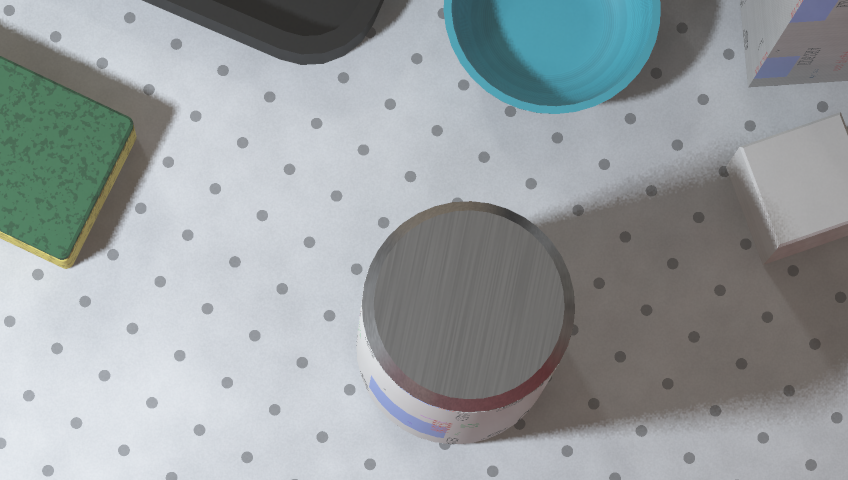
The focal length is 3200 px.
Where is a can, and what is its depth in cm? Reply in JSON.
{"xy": [463, 321], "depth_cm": 110.5}
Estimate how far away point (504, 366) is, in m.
1.10
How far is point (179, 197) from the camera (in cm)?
122.0
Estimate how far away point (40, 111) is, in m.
1.20
